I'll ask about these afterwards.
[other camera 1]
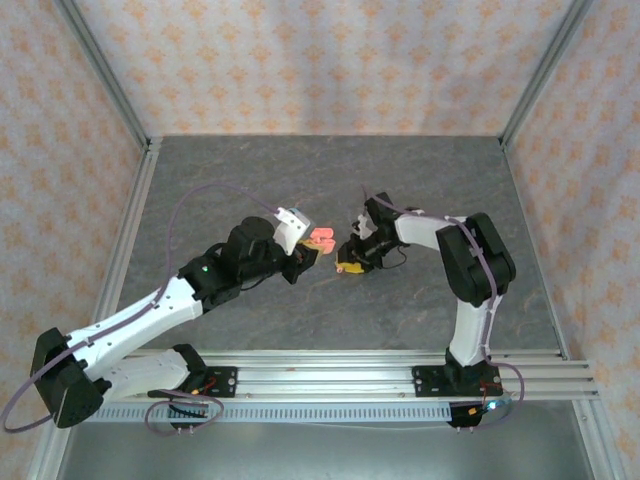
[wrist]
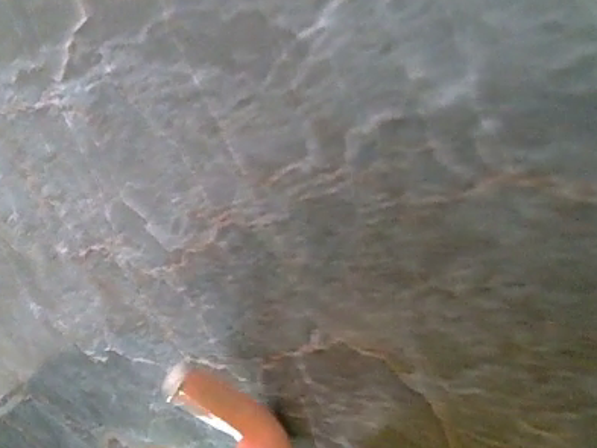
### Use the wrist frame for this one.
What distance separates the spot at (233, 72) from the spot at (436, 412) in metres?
0.049 metres

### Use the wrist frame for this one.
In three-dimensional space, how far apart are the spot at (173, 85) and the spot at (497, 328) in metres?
0.050 metres

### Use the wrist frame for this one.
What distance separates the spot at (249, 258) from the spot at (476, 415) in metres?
0.036 metres

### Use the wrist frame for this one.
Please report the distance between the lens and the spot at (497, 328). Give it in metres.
0.063 metres

